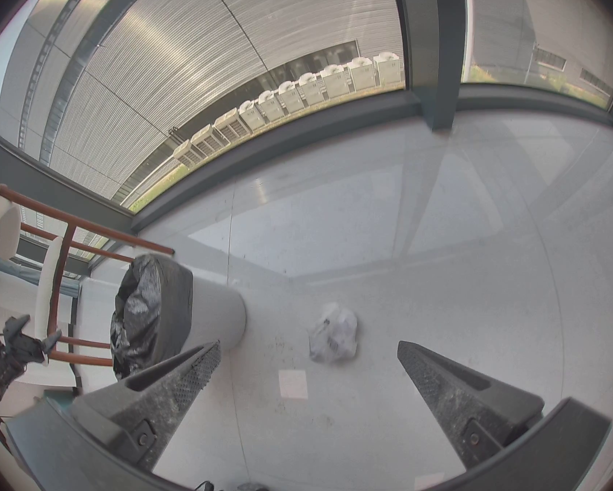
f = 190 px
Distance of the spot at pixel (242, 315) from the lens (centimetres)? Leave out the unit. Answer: 42.4
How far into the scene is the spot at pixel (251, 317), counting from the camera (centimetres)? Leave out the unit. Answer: 43.6
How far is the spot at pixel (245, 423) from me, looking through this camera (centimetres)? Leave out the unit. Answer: 34.6
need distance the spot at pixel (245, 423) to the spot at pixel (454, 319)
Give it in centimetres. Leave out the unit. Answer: 53.6
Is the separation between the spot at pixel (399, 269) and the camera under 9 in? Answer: no
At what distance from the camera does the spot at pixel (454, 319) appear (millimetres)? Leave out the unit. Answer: 279
